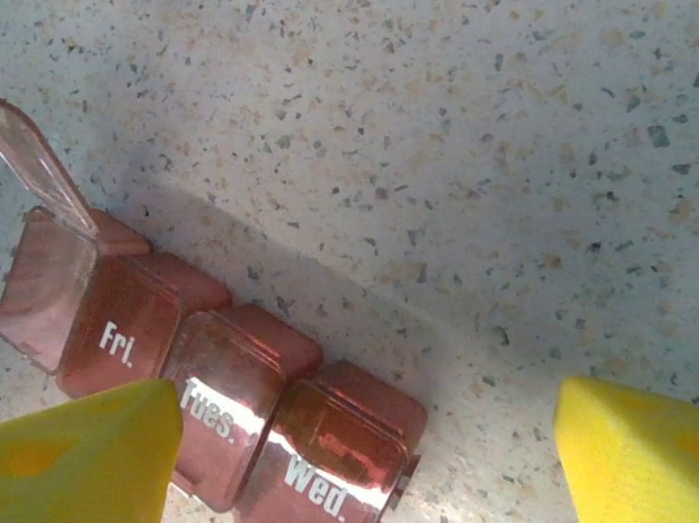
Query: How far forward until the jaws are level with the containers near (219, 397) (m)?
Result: 0.014
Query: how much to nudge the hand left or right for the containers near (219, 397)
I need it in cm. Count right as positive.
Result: -3.2
